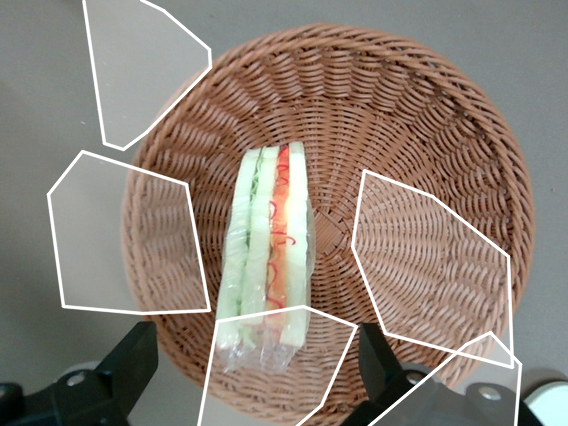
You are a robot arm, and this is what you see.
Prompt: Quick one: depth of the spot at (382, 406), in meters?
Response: ~0.086 m

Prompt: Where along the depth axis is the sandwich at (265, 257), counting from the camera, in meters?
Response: ~0.196 m

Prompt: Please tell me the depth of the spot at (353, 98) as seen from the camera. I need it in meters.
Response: ~0.272 m

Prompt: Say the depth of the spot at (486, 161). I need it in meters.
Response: ~0.242 m

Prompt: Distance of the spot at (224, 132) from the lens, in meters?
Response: ~0.275 m

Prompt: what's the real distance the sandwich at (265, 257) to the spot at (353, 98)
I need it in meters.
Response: ~0.154 m

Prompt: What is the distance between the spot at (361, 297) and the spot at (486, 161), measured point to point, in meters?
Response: ~0.140 m

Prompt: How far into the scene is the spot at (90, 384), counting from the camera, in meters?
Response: ~0.103 m

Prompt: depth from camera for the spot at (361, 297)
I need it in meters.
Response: ~0.289 m

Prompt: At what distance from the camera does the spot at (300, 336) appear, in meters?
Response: ~0.180 m

